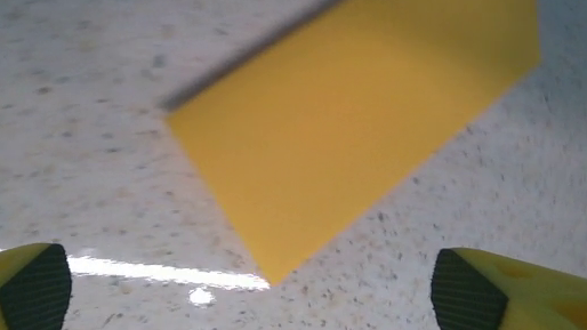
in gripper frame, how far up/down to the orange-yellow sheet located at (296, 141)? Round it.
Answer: The up/down move of the end effector in its own frame that lines it up with the orange-yellow sheet located at (296, 141) is 0.03 meters down.
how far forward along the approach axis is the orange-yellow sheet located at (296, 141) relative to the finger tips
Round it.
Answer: The forward offset of the orange-yellow sheet located at (296, 141) from the gripper's fingertips along the approach axis is 0.10 meters.
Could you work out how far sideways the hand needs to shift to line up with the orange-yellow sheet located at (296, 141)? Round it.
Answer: The lateral shift required before the jaws line up with the orange-yellow sheet located at (296, 141) is 0.02 meters to the right.
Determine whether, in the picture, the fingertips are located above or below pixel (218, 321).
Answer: In the picture, the fingertips are above pixel (218, 321).
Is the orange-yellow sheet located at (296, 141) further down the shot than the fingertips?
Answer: No.
